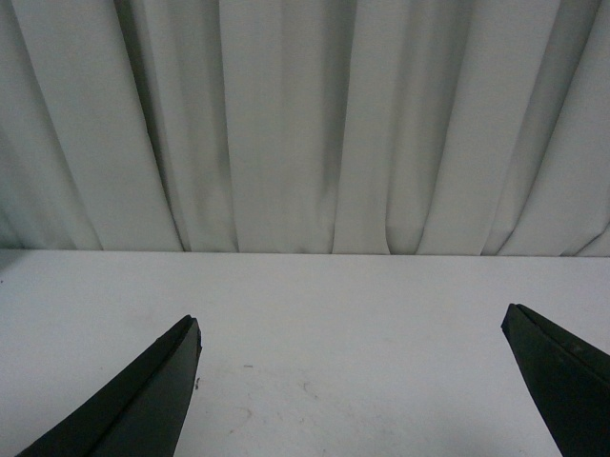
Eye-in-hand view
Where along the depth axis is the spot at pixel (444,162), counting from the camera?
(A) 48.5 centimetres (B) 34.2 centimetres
A
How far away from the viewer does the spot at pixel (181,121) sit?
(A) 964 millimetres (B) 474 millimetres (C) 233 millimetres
B
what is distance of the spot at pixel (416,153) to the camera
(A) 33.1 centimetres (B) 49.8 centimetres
B
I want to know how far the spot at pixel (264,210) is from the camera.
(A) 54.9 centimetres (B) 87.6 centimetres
A
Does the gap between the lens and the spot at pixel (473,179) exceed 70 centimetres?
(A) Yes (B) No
B
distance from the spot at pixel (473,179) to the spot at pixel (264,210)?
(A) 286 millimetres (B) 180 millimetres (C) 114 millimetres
A
